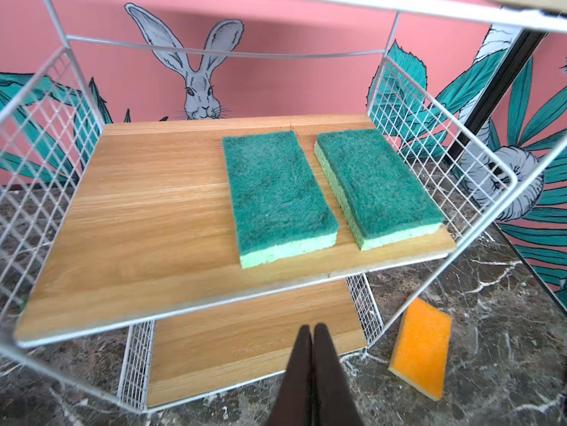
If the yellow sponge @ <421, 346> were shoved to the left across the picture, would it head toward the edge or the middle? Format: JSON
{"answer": "the middle"}
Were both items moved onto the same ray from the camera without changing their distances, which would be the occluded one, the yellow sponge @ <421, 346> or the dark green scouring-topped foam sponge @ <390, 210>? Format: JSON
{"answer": "the yellow sponge"}
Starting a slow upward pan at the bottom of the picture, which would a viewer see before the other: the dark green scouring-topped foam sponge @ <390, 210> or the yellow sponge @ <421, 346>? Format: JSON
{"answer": "the yellow sponge"}
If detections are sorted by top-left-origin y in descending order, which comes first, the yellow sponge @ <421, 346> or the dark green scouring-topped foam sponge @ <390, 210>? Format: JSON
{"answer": "the yellow sponge"}
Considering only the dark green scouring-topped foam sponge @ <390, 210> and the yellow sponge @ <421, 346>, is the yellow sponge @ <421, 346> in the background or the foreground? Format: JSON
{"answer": "the background"}
